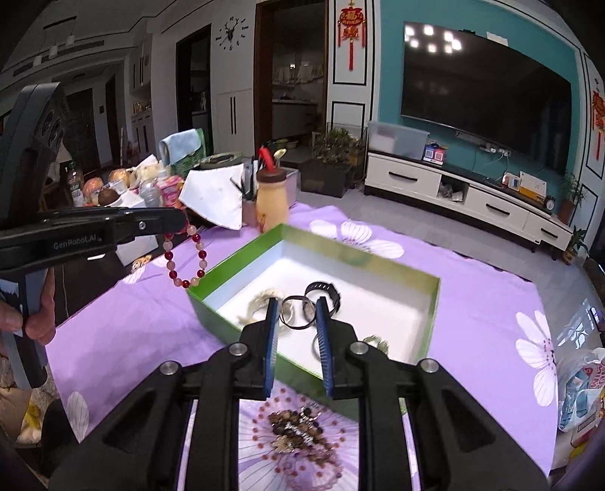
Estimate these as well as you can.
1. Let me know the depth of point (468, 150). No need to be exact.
146 cm
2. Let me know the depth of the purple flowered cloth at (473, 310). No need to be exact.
31 cm
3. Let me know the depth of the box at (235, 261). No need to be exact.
33 cm
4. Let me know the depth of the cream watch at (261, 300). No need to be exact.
32 cm
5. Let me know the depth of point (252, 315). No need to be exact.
31 cm
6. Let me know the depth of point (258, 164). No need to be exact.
52 cm
